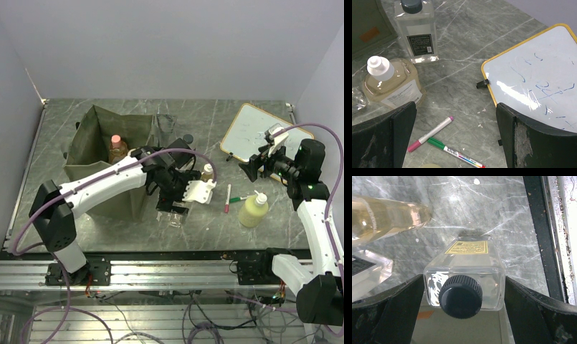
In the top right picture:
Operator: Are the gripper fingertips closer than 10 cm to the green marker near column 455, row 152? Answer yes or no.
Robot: no
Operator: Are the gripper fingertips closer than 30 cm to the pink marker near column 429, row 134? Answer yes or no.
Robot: yes
